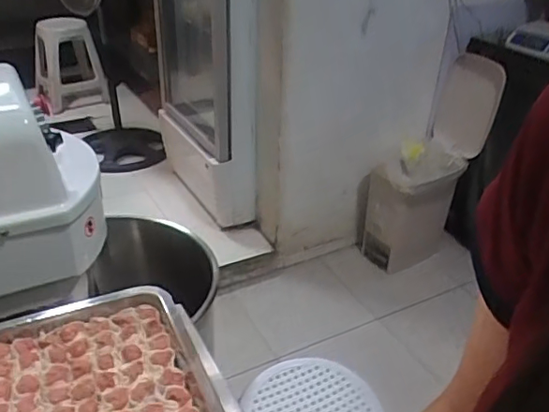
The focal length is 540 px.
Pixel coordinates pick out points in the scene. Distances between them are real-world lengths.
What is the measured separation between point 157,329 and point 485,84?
151.5cm

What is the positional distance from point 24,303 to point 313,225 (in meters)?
1.295

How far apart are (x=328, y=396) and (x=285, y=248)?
101.1 centimetres

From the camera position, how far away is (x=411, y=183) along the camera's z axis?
179.8 cm

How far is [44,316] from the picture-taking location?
0.649 metres

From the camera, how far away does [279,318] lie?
6.324ft

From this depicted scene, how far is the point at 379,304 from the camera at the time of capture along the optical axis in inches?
73.99

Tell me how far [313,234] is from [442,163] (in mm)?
535

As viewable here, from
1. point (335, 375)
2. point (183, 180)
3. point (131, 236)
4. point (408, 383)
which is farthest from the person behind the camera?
point (183, 180)

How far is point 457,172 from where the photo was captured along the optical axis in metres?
1.878

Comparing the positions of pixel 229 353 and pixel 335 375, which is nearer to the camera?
pixel 335 375

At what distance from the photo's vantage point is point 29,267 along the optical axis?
80.8 cm

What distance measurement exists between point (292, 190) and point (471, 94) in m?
0.682

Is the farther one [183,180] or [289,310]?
[183,180]

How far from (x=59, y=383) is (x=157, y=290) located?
15.7cm

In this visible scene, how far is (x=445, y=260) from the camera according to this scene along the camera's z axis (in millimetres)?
2036

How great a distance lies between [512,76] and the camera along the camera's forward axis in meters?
1.767

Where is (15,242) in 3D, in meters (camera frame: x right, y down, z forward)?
(-0.376, 0.052, 0.780)

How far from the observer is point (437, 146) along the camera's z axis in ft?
6.174

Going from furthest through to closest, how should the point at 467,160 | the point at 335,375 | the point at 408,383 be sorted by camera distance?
the point at 467,160 → the point at 408,383 → the point at 335,375

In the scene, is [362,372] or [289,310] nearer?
[362,372]

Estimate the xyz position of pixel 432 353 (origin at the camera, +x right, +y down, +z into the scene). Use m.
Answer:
(0.520, 0.486, 1.772)

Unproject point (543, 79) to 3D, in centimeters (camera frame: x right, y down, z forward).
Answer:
(90.3, -42.6, 180.3)
